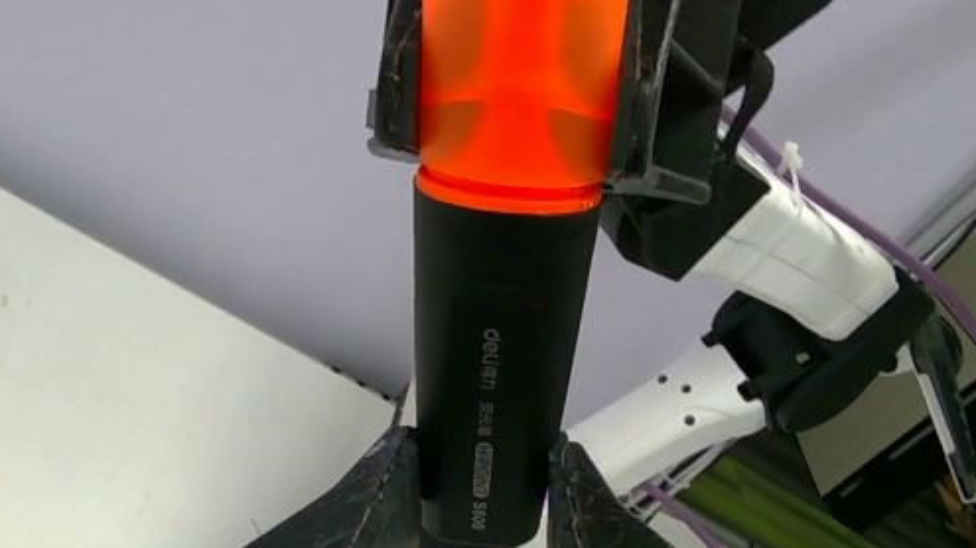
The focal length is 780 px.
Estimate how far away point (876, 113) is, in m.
0.642
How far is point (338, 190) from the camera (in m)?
0.720
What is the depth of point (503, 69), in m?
0.098
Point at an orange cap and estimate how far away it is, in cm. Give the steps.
Pixel: (523, 24)
Edges: (421, 57), (619, 78)
Size in pixels = sqrt((619 - 421)^2 + (78 - 57)^2) = 199 px
Physical size: about 2.6 cm
Depth = focal length * physical size / size in pixels = 780 * 2.6 / 199 = 10.2 cm
